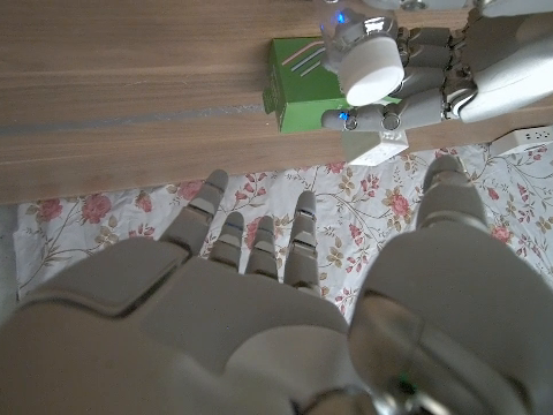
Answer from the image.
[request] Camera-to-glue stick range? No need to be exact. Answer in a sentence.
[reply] There isn't a glue stick in this view.
[request] At which pixel can you see the cap, and how far away, in mm?
[reply] (370, 67), 152 millimetres
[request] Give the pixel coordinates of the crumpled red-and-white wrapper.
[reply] I'd need a view that shows the crumpled red-and-white wrapper, and this one doesn't.
